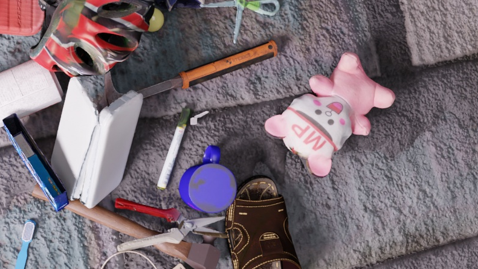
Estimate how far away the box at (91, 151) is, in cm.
84.6
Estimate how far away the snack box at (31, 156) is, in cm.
86.0
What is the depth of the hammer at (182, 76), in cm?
95.4
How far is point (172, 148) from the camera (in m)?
0.940
